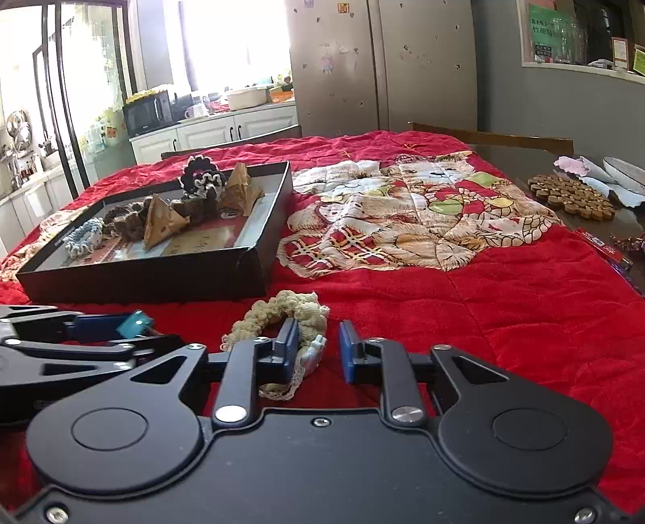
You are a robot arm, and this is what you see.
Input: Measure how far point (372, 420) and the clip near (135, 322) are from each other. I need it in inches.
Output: 7.0 in
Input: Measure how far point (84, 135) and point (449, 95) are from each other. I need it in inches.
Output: 91.5 in
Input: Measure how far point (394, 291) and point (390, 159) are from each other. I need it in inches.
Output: 12.5 in
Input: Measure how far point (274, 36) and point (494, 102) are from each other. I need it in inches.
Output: 63.7 in
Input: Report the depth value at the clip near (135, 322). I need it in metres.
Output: 0.171 m
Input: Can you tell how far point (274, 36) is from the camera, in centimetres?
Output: 179.9 cm
